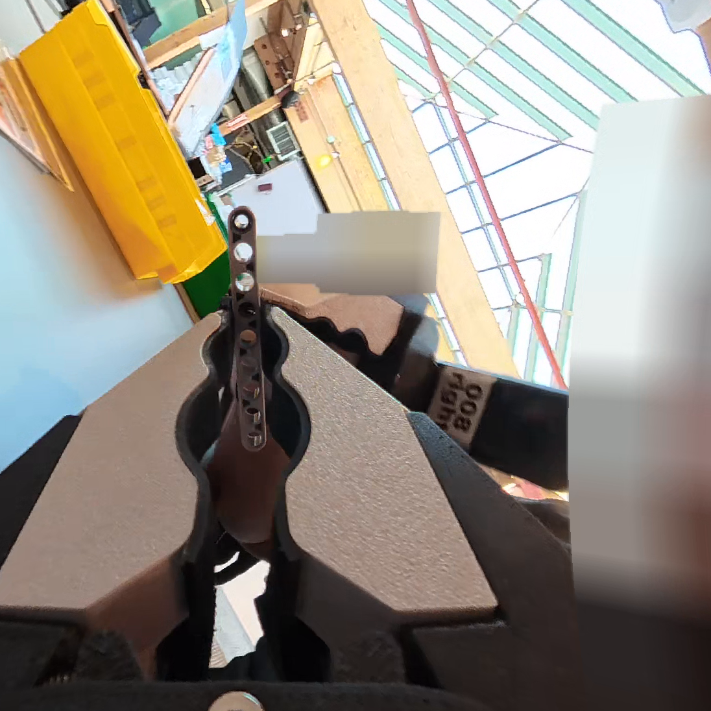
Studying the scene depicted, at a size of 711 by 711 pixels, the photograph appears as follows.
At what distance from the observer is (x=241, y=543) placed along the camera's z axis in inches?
10.83

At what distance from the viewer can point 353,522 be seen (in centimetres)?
7.6

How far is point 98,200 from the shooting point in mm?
534

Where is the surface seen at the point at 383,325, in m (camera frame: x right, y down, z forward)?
(0.009, -0.013, 0.232)

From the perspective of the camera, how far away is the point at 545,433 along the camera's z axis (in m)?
0.251

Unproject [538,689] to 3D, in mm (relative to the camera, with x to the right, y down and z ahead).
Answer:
(19, 36, 61)

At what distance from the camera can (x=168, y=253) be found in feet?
1.816

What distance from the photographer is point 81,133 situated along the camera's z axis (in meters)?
0.518

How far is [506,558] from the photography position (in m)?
0.075

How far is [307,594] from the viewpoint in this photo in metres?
0.071

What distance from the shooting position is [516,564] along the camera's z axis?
7.5cm
